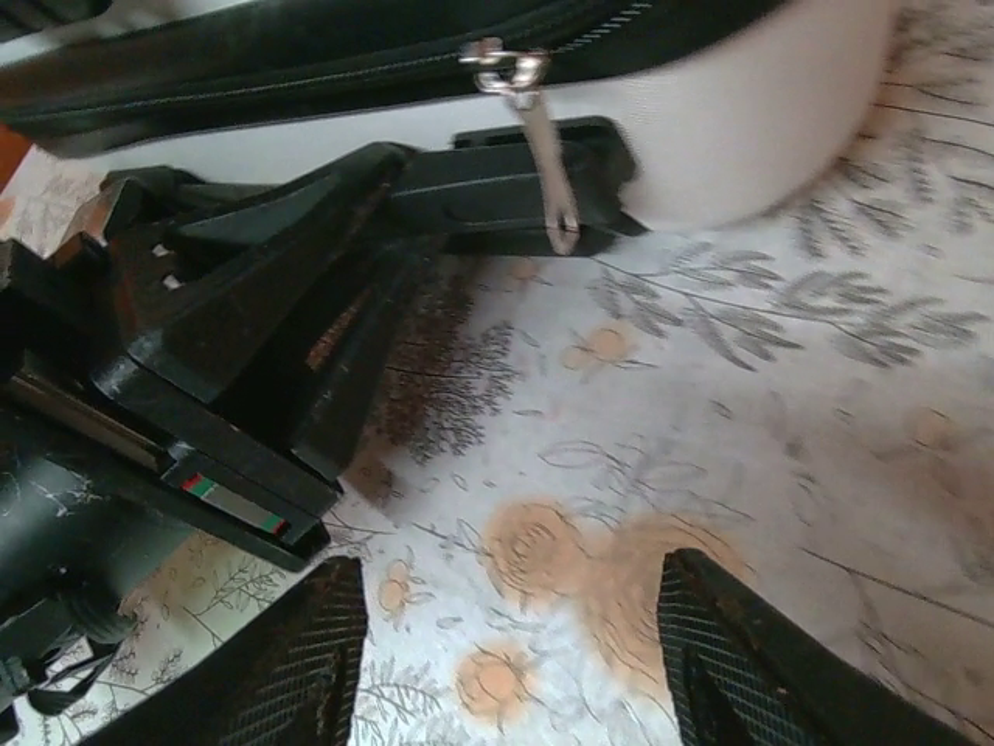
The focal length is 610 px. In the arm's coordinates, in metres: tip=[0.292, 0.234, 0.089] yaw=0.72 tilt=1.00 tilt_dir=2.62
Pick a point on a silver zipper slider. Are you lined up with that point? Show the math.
Silver zipper slider: at (519, 84)
Where the gripper would land, going straight down: (647, 616)
Gap right in the image ~ 0.011 m, ignoring height (the point only appears left of the landing spot because of the viewpoint)
Gap up in the image ~ 0.094 m
Image right, in the arm's axes = (cos(yaw), sin(yaw)) = (cos(0.72), sin(0.72)) = (0.752, 0.659)
Image up, in the arm's axes = (-sin(yaw), cos(yaw)) = (-0.659, 0.752)
Move = gap right * image right + gap up * image up = 0.011 * (0.752, 0.659) + 0.094 * (-0.659, 0.752) = (-0.054, 0.078) m
Goal = tip + move = (0.292, 0.234) + (-0.054, 0.078) = (0.238, 0.312) m
Distance to move = sqrt((-0.054)**2 + 0.078**2) = 0.095 m
Lined up (within 0.02 m)? 0.095 >= 0.02, so no
